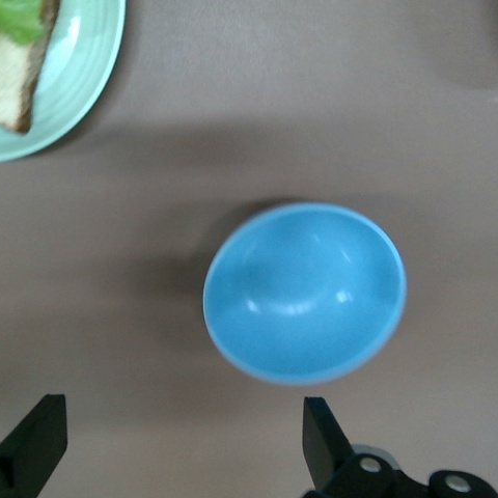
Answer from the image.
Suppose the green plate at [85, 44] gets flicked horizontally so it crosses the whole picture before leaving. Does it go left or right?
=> right
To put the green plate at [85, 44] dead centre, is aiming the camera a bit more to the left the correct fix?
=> yes
